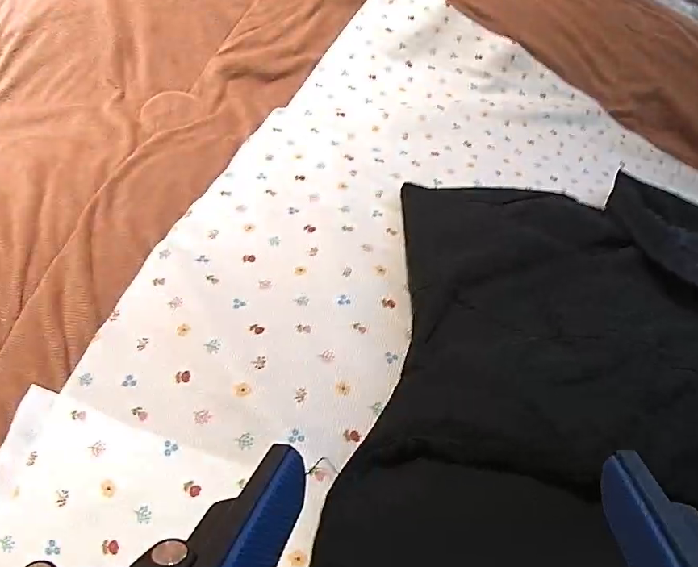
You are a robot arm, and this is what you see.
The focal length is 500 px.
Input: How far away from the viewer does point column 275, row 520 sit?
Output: Looking through the camera, point column 275, row 520 is about 0.092 metres away.
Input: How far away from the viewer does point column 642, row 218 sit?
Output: Looking through the camera, point column 642, row 218 is about 0.358 metres away.
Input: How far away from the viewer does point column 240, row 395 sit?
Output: Looking through the camera, point column 240, row 395 is about 0.218 metres away.
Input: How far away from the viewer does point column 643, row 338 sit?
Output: Looking through the camera, point column 643, row 338 is about 0.265 metres away.
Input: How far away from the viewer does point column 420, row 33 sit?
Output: Looking through the camera, point column 420, row 33 is about 0.449 metres away.
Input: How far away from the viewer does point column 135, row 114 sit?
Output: Looking through the camera, point column 135, row 114 is about 0.353 metres away.
